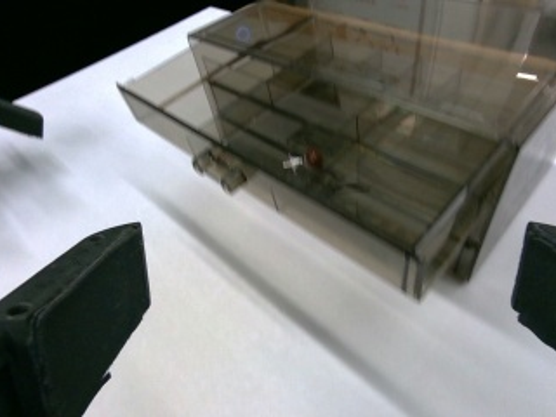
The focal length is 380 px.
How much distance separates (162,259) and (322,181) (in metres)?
0.14

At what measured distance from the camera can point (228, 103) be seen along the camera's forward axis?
29.2 centimetres

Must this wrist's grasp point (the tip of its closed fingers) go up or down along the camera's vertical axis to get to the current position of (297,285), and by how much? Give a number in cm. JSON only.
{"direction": "down", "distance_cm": 4.0}

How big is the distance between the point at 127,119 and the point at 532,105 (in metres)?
0.38

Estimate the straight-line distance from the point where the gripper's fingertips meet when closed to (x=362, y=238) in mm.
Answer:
37

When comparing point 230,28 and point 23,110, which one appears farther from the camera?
point 23,110

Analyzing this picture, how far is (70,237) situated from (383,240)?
0.27m

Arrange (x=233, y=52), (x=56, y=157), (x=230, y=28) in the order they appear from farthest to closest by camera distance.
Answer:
1. (x=56, y=157)
2. (x=230, y=28)
3. (x=233, y=52)

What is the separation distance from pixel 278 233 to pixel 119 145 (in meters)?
0.21

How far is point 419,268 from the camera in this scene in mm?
130

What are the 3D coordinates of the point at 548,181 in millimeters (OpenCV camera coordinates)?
(193, -19, 259)

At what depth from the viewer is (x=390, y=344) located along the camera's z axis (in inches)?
7.99

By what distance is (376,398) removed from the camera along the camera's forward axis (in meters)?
0.19

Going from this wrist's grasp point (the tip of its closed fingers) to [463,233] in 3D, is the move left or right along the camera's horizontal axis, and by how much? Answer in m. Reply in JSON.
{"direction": "right", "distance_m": 0.067}

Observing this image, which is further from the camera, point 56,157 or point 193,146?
point 56,157

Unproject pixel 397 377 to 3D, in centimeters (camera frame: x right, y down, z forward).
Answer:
(6.1, 8.7, 19.1)

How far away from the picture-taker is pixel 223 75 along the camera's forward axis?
27.6 cm

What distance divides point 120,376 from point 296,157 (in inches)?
6.32

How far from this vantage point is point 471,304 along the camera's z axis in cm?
20.9

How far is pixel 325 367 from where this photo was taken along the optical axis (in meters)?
0.20

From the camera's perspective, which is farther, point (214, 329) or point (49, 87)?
point (49, 87)

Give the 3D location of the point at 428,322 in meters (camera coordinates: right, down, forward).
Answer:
(0.084, 0.064, 0.207)

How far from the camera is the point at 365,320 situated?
0.21 metres

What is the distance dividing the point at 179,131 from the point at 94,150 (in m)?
0.21

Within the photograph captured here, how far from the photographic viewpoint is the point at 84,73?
52.3 centimetres

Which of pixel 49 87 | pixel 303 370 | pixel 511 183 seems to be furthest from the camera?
pixel 49 87

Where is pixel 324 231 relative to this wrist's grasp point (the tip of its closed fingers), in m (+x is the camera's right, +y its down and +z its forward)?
(0.006, 0.002, 0.052)
